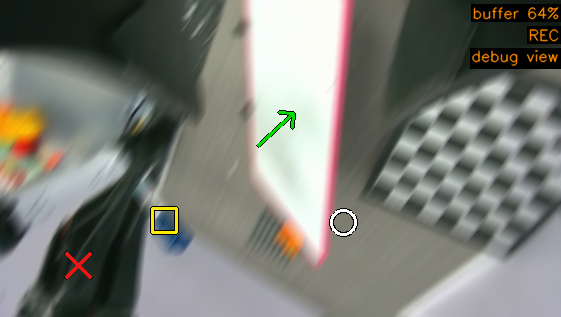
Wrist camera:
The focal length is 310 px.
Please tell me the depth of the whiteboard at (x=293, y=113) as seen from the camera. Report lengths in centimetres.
44.3 cm
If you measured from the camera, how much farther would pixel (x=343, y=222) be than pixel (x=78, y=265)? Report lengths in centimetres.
47.0 cm
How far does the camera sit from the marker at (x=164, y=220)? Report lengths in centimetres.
21.7 cm
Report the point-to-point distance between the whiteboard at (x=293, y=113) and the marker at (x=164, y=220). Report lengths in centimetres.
27.1 cm
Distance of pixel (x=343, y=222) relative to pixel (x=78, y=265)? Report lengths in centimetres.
56.3 cm
